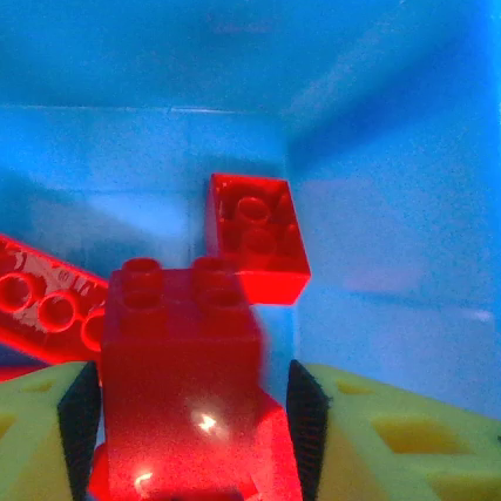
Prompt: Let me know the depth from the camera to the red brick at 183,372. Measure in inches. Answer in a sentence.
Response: It's roughly 3.5 inches from the lens.

